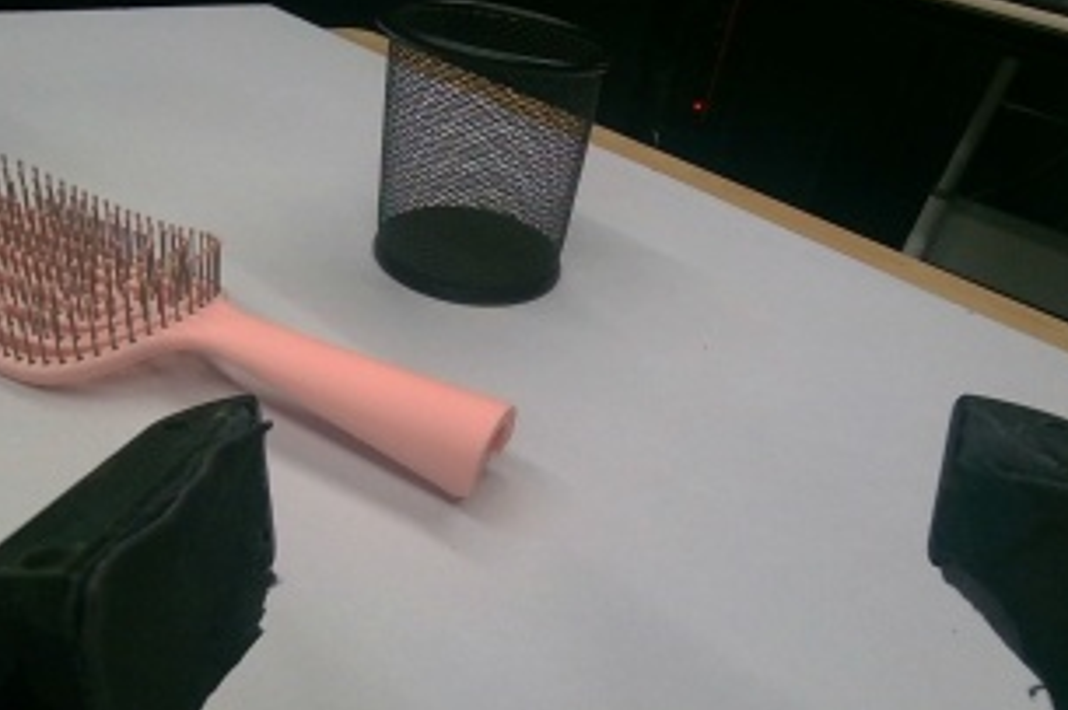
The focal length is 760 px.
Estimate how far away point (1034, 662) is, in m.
0.08
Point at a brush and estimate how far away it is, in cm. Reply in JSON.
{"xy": [26, 274], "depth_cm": 24.3}
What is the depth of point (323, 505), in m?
0.21
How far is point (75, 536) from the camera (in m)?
0.06
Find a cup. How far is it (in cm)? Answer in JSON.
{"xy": [495, 71], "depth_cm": 25.9}
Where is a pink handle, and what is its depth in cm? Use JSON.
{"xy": [421, 421], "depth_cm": 20.9}
